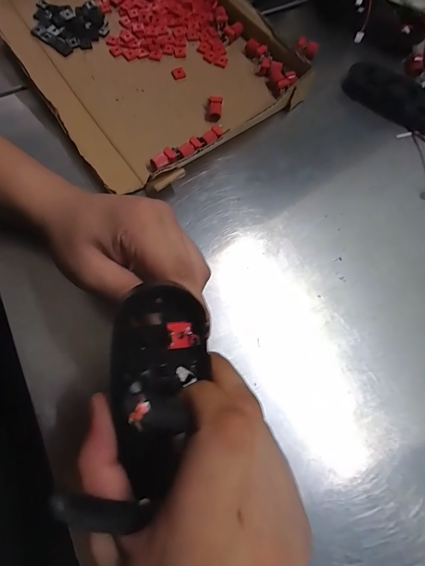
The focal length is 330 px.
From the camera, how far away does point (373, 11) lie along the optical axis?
0.412m

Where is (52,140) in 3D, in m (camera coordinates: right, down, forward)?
(-0.176, -0.156, 0.324)

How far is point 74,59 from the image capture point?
334 millimetres

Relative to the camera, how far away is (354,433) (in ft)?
0.923

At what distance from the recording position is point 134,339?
17.2 centimetres

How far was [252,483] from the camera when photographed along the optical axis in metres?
0.143

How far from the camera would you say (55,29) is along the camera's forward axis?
33.2 centimetres

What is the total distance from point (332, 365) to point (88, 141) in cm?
29.8

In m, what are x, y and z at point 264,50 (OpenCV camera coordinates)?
(0.057, -0.272, 0.365)

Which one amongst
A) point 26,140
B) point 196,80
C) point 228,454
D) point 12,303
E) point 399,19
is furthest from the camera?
point 399,19

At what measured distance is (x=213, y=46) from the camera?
37.0cm

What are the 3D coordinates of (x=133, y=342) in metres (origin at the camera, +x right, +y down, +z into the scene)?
(-0.043, 0.029, 0.172)

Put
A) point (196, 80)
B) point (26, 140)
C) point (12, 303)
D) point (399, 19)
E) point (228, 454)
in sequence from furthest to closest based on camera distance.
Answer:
point (399, 19), point (196, 80), point (26, 140), point (12, 303), point (228, 454)

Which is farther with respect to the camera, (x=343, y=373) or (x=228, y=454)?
(x=343, y=373)

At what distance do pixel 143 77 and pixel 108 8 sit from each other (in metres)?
0.129

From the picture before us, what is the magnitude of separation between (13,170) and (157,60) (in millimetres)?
237

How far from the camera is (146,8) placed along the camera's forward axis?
364 mm

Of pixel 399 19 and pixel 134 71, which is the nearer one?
pixel 134 71

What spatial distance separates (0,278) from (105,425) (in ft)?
0.592

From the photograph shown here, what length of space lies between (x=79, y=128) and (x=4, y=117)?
0.320 ft

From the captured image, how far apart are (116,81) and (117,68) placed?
0.073ft

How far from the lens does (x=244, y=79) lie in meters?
0.369

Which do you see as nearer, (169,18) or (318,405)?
(318,405)
